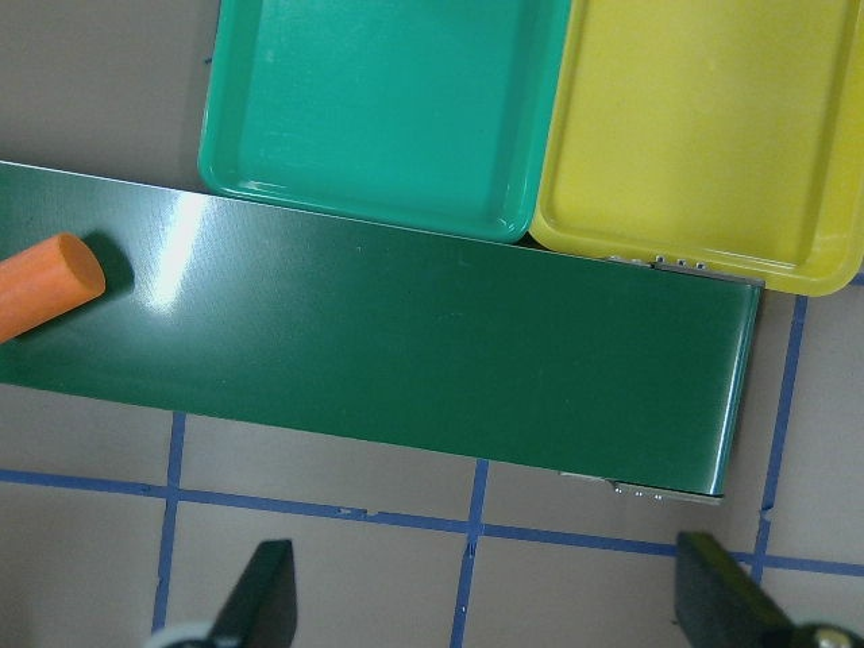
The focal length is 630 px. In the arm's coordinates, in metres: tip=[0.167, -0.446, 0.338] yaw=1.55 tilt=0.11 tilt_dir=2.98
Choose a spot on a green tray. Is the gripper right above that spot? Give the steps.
Green tray: at (402, 114)
Spot straight below the gripper: (447, 408)
Error right in the picture ~ -0.029 m
Error up in the picture ~ 0.220 m
Picture right, in the arm's axes = (cos(yaw), sin(yaw)) = (cos(1.55), sin(1.55)) = (0.021, 1.000)
Picture up, in the arm's axes = (-sin(yaw), cos(yaw)) = (-1.000, 0.021)
Move = error right * picture right + error up * picture up = -0.029 * (0.021, 1.000) + 0.220 * (-1.000, 0.021) = (-0.221, -0.024) m
Target = tip + move = (0.167, -0.446) + (-0.221, -0.024) = (-0.054, -0.470) m
Length of the move = sqrt((-0.221)**2 + (-0.024)**2) = 0.222 m
Lined up (within 0.02 m)? 0.222 >= 0.02, so no
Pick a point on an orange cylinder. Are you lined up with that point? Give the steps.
Orange cylinder: at (51, 277)
Spot straight below the gripper: (447, 408)
Error right in the picture ~ -0.253 m
Error up in the picture ~ 0.093 m
Picture right, in the arm's axes = (cos(yaw), sin(yaw)) = (cos(1.55), sin(1.55)) = (0.021, 1.000)
Picture up, in the arm's axes = (-sin(yaw), cos(yaw)) = (-1.000, 0.021)
Move = error right * picture right + error up * picture up = -0.253 * (0.021, 1.000) + 0.093 * (-1.000, 0.021) = (-0.098, -0.251) m
Target = tip + move = (0.167, -0.446) + (-0.098, -0.251) = (0.069, -0.697) m
Length of the move = sqrt((-0.098)**2 + (-0.251)**2) = 0.269 m
Lined up (within 0.02 m)? 0.269 >= 0.02, so no
